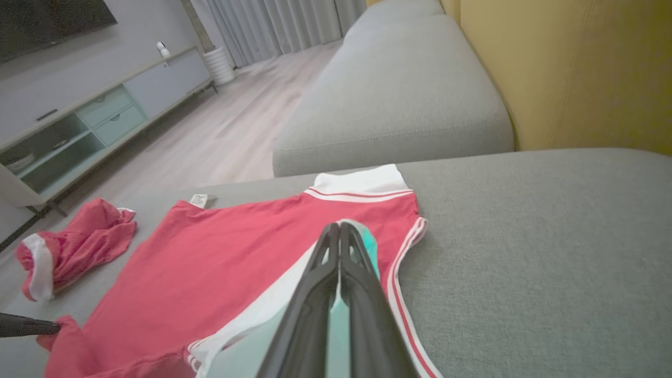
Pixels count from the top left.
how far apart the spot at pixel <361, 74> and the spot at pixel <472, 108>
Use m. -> 0.390
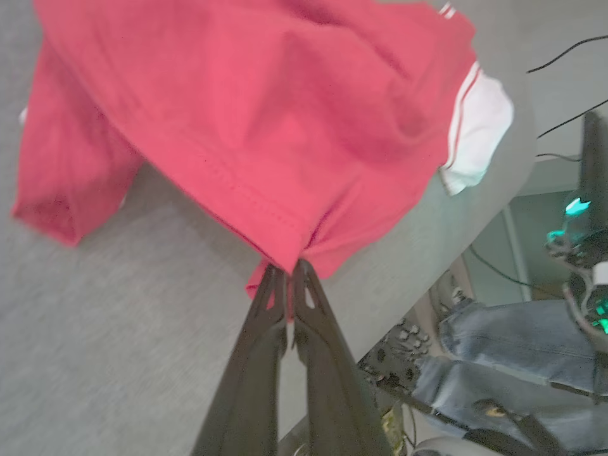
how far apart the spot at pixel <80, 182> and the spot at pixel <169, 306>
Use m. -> 0.079
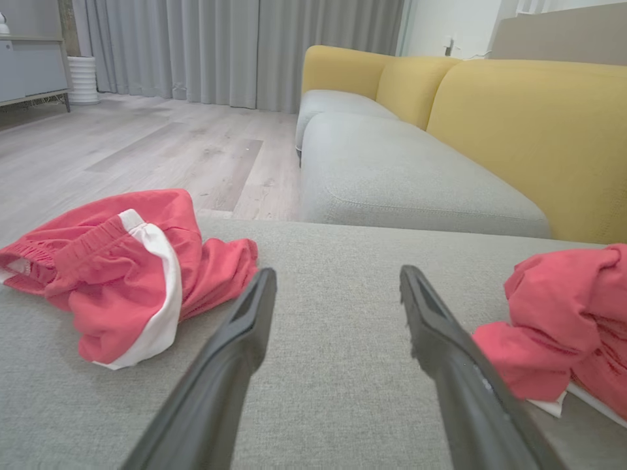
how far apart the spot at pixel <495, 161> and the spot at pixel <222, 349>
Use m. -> 1.144
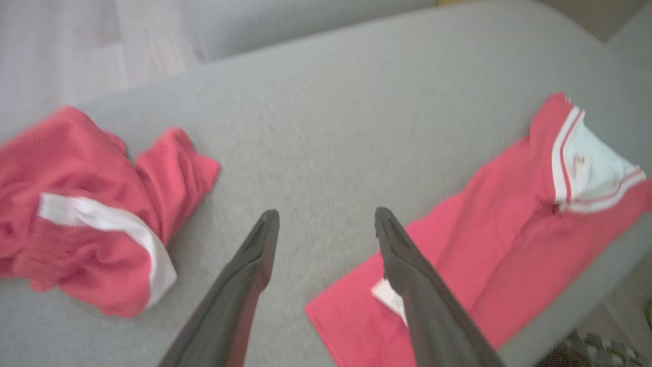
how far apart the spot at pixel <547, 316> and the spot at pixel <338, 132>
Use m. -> 0.290
